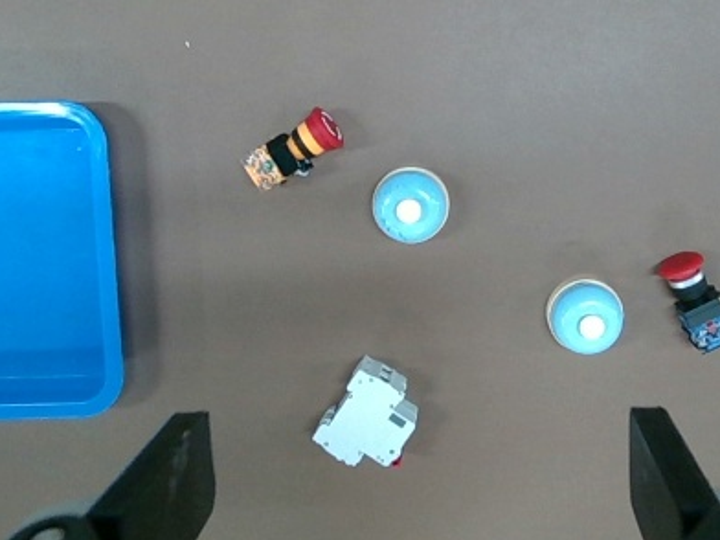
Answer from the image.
Ignore everything else; how wide is the white breaker? Answer in a sentence.

That'd be about 0.061 meters.

